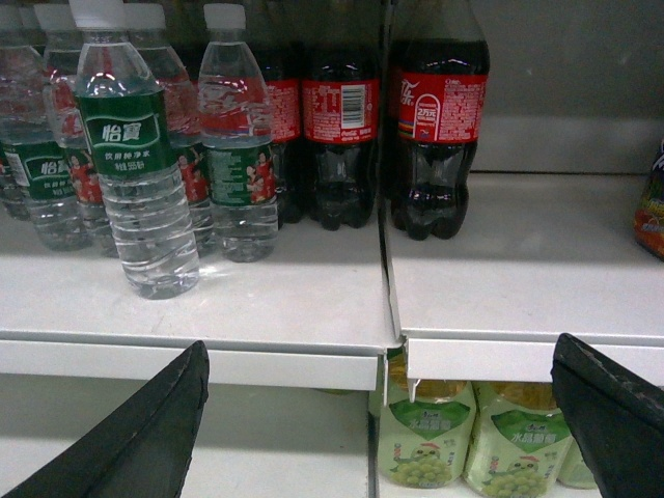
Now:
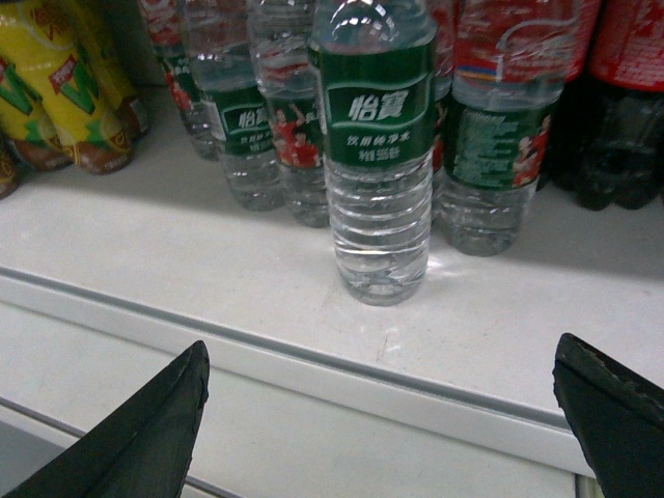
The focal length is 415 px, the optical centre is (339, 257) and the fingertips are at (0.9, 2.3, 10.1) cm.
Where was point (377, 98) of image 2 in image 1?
[120, 126]
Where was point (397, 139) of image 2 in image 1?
[141, 155]
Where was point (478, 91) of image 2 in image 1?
[213, 137]
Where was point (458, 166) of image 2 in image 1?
[213, 191]
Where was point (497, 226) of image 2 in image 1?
[250, 235]
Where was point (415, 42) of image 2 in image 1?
[142, 93]
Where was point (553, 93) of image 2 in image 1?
[263, 139]
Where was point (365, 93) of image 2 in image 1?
[111, 123]
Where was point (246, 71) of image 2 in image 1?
[45, 129]
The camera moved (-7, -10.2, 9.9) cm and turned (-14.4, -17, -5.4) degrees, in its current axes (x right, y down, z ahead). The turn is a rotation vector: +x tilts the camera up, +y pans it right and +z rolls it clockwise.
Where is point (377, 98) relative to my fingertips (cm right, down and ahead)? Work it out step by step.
Match in image 1: (120, 126)
Lens distortion: small
Without the rotation = (120, 126) rotated by (14.4, 17, 5.4) degrees = (262, 4)
Disparity in x = 262 − 377 = -115 px
Pixels from centre = 262 − 339 = -77 px
Depth = (focal length × move right − pixels from centre × move ahead) / disparity = (415 × (-7) − (-77) × 9.9) / (-115) = (-2905 − (-762.3)) / (-115) = -2142.7 / (-115) = 18.6 cm
Right of the camera = (x − centre x) × depth / focal length = (377 − 339) × 18.6 / 415 = 1.7 cm
Down from the camera = (y − centre y) × depth / focal length = (98 − 257) × 18.6 / 415 = -7.1 cm
From the fingertips = (right, down, depth) − fingertips = (1.7, -7.1, 18.6) − (0.9, 2.3, 10.1) = (0.8, -9.4, 8.5) cm
Is that point where the fingertips would close? no
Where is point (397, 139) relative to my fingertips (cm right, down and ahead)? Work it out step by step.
Match in image 1: (141, 155)
Lens distortion: small
Without the rotation = (141, 155) rotated by (14.4, 17, 5.4) degrees = (280, 36)
Disparity in x = 280 − 397 = -117 px
Pixels from centre = 280 − 339 = -59 px
Depth = (focal length × move right − pixels from centre × move ahead) / disparity = (415 × (-7) − (-59) × 9.9) / (-117) = (-2905 − (-584.1)) / (-117) = -2320.9 / (-117) = 19.8 cm
Right of the camera = (x − centre x) × depth / focal length = (397 − 339) × 19.8 / 415 = 2.8 cm
Down from the camera = (y − centre y) × depth / focal length = (139 − 257) × 19.8 / 415 = -5.6 cm
From the fingertips = (right, down, depth) − fingertips = (2.8, -5.6, 19.8) − (0.9, 2.3, 10.1) = (1.9, -7.9, 9.7) cm
Is that point where the fingertips would close? no
